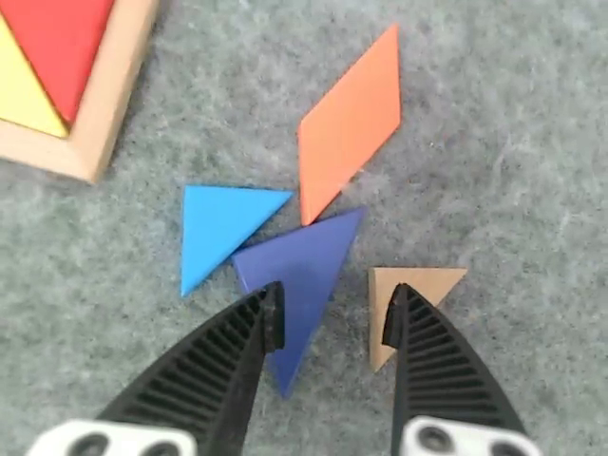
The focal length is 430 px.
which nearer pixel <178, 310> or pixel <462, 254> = pixel <178, 310>
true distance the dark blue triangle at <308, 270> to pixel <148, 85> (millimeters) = 79
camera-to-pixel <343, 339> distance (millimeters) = 148
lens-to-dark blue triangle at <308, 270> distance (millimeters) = 141
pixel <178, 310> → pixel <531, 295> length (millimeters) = 130
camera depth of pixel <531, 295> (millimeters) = 165
